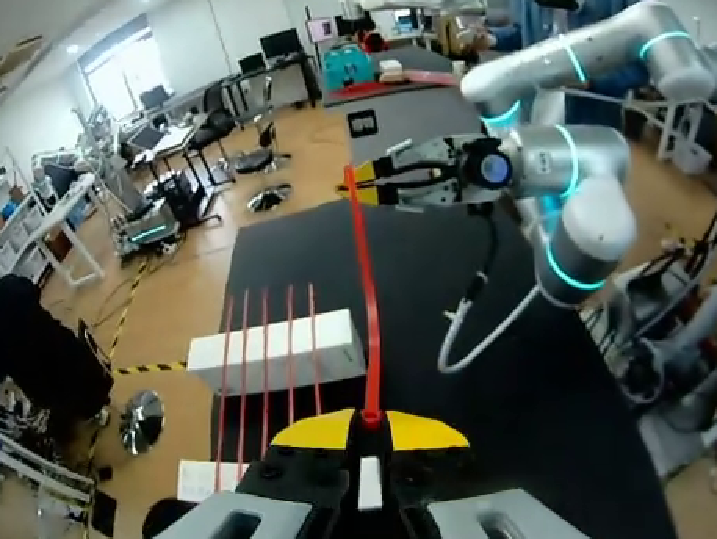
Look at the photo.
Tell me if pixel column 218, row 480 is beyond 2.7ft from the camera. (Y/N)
N
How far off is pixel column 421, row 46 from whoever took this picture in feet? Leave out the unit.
13.2
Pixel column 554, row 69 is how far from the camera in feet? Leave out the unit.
1.5
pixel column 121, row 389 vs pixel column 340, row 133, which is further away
pixel column 340, row 133
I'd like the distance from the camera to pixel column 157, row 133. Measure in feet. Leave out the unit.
7.0
